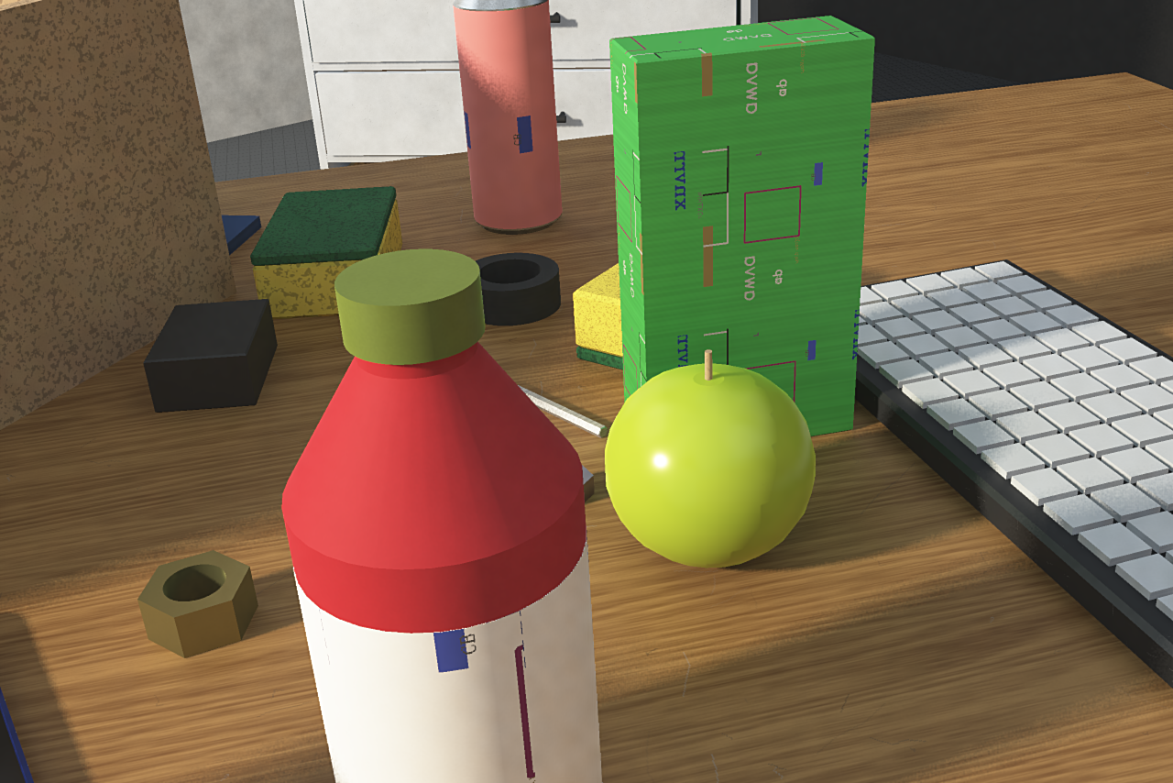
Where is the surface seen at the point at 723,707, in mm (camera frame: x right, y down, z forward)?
(41, 95, 377)

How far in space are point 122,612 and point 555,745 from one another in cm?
21.1

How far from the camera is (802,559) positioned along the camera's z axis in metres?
0.440

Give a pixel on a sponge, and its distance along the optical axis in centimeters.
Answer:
(321, 246), 63.4 centimeters

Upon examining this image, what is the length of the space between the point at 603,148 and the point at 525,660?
647 millimetres

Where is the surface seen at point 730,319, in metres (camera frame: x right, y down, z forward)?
(0.055, -0.028, 0.480)

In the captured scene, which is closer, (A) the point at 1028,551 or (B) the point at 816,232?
(A) the point at 1028,551

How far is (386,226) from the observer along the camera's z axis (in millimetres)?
668

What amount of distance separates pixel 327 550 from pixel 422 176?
2.007ft

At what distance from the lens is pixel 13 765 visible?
35.9 centimetres

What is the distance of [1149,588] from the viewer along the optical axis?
389mm

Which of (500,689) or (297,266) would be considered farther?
(297,266)

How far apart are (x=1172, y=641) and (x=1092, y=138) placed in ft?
1.812

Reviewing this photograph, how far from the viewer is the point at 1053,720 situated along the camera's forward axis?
365 mm

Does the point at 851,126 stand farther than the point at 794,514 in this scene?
Yes

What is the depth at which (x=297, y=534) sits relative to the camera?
26.6cm

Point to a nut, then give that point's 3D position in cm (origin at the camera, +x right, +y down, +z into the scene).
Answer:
[203, 615], at (-12.4, 7.3, 40.6)

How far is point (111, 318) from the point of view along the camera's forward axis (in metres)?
0.603

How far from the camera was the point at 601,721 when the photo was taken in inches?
14.73
